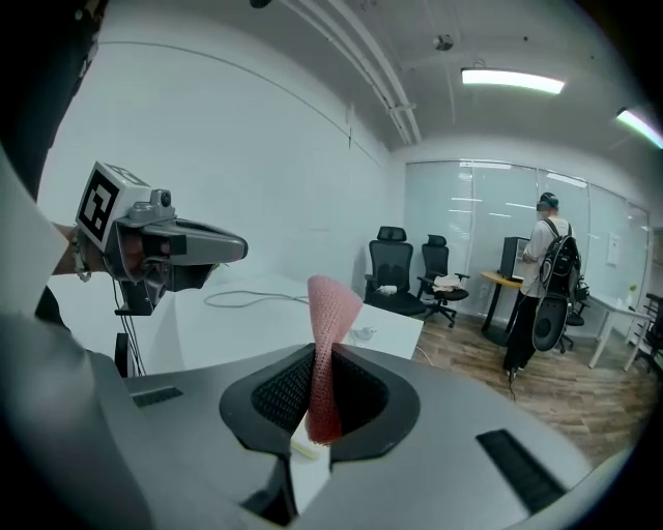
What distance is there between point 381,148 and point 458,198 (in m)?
1.449

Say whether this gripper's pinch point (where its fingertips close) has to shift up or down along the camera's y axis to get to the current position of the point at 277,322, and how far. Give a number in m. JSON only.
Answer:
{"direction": "down", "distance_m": 0.123}

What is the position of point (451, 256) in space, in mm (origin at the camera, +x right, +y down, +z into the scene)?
(1921, -169, 2137)

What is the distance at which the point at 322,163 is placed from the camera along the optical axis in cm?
123.3

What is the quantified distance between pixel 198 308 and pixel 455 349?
212.5 centimetres

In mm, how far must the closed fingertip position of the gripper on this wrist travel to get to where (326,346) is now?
11

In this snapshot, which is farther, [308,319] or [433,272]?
[433,272]

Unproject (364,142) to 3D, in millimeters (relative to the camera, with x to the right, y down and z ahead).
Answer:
(430, -1610, 1685)

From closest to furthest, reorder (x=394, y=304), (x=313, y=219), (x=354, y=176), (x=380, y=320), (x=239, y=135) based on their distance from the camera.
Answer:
(x=380, y=320)
(x=239, y=135)
(x=313, y=219)
(x=394, y=304)
(x=354, y=176)

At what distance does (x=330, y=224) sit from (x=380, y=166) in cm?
154.9

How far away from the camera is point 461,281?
207.0 centimetres

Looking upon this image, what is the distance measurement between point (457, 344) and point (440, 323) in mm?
471

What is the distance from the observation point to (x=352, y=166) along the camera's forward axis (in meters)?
1.574

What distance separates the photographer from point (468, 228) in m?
1.909

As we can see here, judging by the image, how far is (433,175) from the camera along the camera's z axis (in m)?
2.079

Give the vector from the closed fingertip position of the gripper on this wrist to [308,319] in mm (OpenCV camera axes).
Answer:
(-67, 120, 389)

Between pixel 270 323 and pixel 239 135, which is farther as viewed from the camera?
pixel 239 135

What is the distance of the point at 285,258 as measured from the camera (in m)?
1.113

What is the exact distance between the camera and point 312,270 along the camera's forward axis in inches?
53.20

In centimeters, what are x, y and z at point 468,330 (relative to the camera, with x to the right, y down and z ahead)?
(182.8, 85.0, 158.8)

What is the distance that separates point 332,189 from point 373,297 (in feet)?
3.749

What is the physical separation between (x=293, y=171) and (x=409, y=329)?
1.196 m

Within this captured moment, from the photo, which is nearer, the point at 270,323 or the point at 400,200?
the point at 270,323

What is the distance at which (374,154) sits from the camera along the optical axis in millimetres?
1937

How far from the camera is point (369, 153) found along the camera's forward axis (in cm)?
182.3

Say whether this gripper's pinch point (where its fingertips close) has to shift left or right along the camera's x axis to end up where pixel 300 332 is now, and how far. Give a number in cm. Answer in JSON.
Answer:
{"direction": "left", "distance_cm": 7.8}

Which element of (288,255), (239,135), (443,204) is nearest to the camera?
(239,135)
